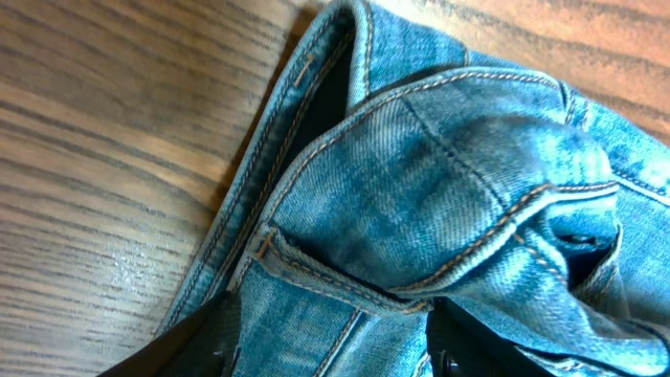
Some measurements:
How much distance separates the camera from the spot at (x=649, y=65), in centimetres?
around 12.5 centimetres

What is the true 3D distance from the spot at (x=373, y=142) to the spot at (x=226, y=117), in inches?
around 1.7 inches

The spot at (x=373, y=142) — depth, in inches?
around 3.2 inches

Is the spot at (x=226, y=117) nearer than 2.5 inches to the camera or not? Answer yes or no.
no

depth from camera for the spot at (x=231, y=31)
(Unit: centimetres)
around 8.9 centimetres

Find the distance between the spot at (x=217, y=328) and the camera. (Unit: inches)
around 3.1 inches

